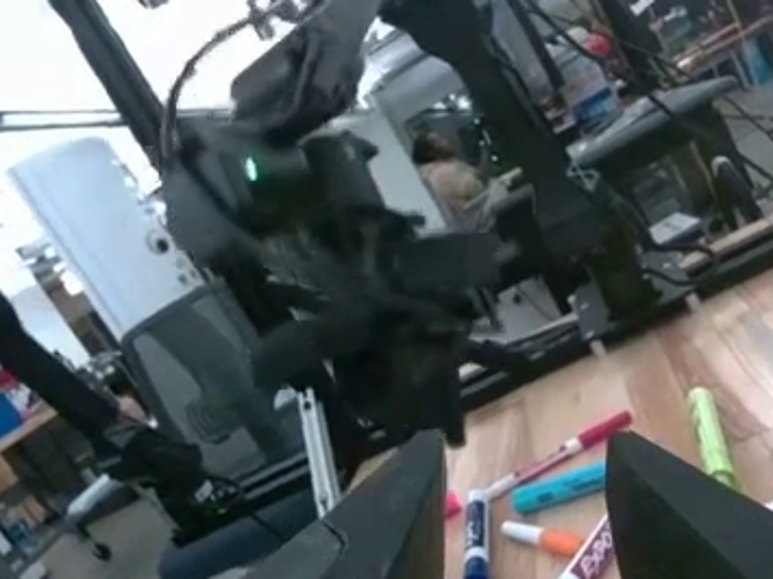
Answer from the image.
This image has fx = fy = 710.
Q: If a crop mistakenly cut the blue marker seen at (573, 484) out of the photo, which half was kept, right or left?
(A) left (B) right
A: (A)
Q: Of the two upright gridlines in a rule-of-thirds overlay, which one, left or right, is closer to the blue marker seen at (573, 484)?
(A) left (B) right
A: (B)
